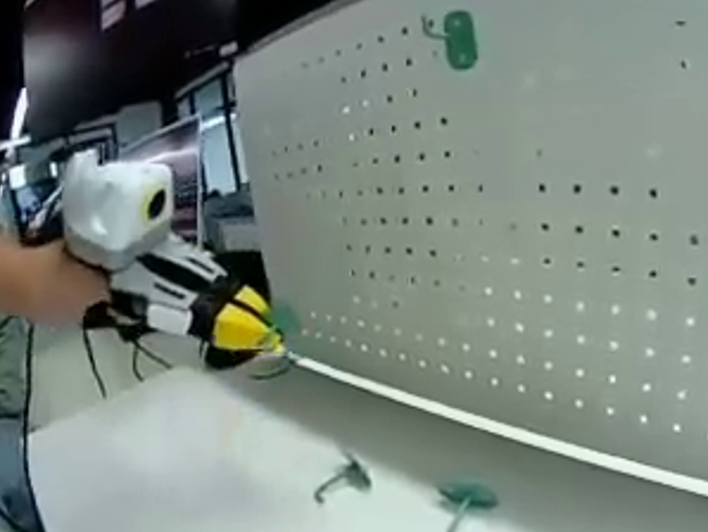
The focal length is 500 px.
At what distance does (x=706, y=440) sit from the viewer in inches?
10.10

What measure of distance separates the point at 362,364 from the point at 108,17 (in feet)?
2.461

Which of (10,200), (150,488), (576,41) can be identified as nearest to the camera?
(576,41)

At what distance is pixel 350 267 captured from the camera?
48.4 centimetres

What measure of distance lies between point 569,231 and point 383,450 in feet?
0.766

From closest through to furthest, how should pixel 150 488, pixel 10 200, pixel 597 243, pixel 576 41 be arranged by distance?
pixel 576 41
pixel 597 243
pixel 150 488
pixel 10 200

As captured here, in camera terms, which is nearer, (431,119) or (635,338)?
(635,338)

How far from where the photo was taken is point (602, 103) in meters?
0.267

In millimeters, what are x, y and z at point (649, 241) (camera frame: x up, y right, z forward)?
(20, 177, 267)

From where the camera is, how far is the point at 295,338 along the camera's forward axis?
59.9 centimetres

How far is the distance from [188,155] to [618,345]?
2.452ft

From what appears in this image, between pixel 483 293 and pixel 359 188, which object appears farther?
pixel 359 188

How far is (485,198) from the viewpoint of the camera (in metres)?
0.351

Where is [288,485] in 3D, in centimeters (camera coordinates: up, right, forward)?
(-17.4, -5.5, 37.3)

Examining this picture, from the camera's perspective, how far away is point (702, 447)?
26.0cm

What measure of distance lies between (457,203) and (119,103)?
69.6cm

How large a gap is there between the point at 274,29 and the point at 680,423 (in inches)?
204.55

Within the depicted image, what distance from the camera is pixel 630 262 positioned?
0.915 ft

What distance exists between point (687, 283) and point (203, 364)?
594mm

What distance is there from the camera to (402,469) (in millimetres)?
373

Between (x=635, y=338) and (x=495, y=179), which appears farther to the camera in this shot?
(x=495, y=179)

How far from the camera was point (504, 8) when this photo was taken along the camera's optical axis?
295 millimetres

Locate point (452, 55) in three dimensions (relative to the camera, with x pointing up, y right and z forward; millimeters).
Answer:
(154, 68, 337)
